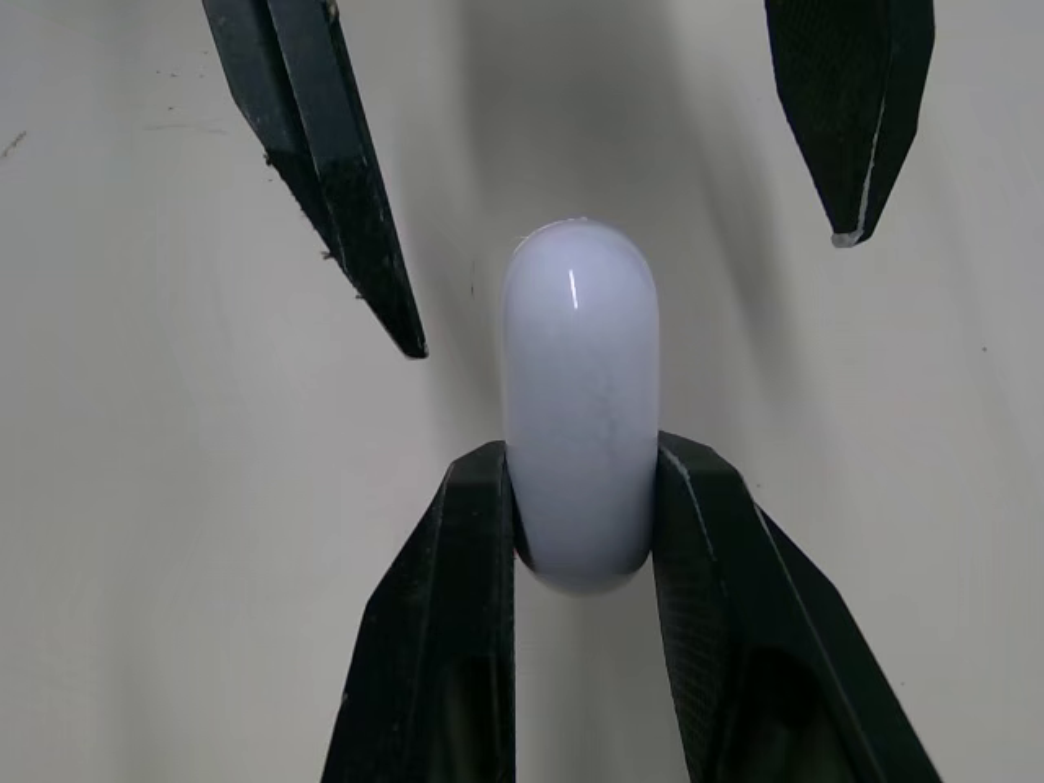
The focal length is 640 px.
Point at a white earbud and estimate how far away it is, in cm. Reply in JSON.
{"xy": [581, 310], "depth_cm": 7.5}
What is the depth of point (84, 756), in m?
0.153
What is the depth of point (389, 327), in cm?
8.9
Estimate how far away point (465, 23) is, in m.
0.194
